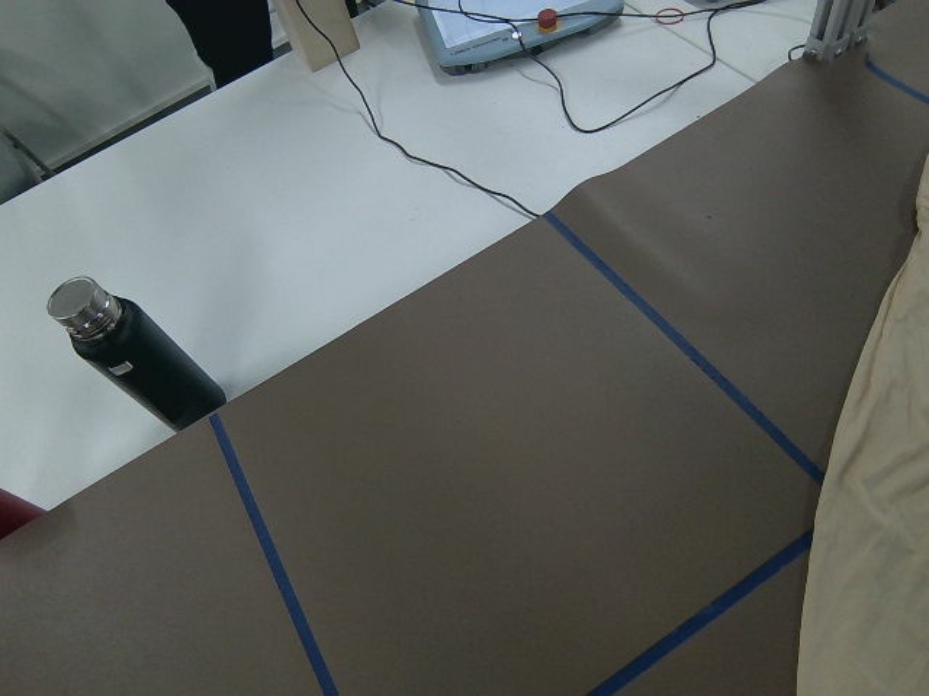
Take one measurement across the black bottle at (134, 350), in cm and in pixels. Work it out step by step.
True size ≈ 6.5 cm
Endpoints: (108, 377), (158, 327)
Size in pixels = √((158 - 108)² + (377 - 327)²) = 71 px
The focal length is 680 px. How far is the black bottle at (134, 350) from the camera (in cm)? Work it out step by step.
Distance from the camera = focal length × true size / size in pixels = 680 × 6.5 / 71 = 62.3 cm
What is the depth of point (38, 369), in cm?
87.5
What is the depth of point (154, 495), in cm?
62.5
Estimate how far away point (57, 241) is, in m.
1.009
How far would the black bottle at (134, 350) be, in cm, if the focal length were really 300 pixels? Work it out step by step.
Distance from the camera = focal length × true size / size in pixels = 300 × 6.5 / 71 = 27.5 cm
